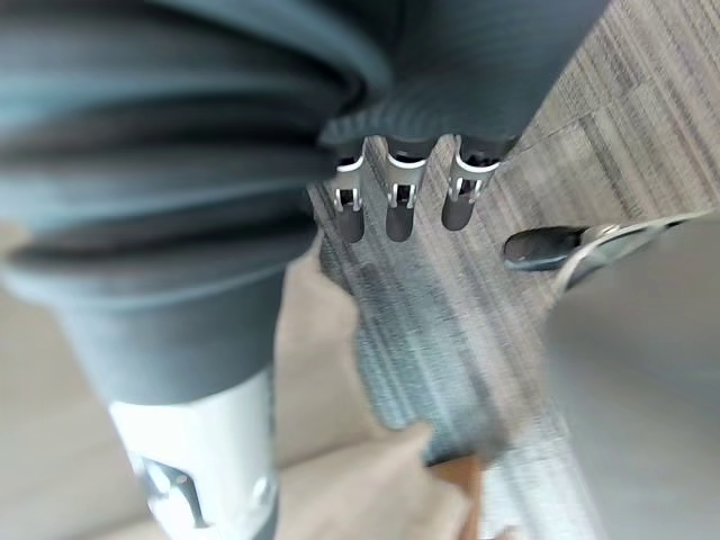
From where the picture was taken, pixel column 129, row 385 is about 6.0 cm away.
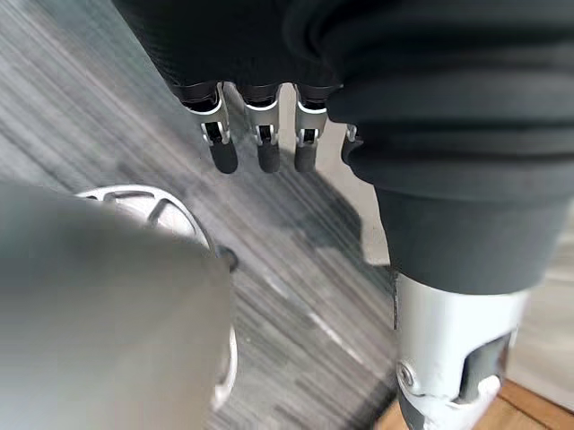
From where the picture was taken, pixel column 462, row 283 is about 6.0 cm away.
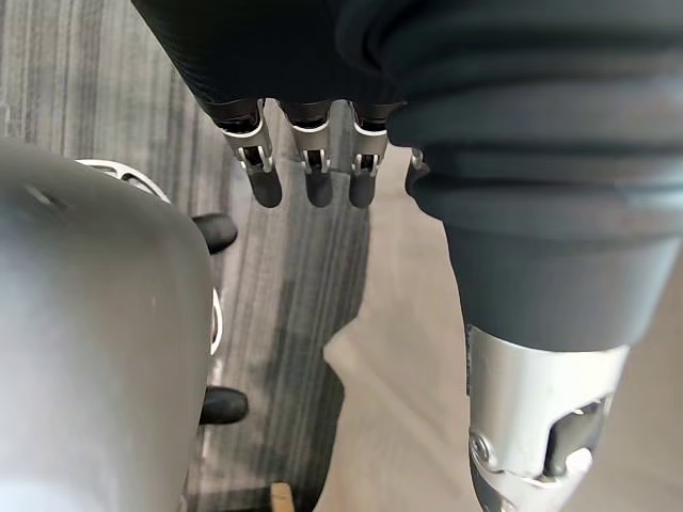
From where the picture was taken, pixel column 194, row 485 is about 59.6 cm away.
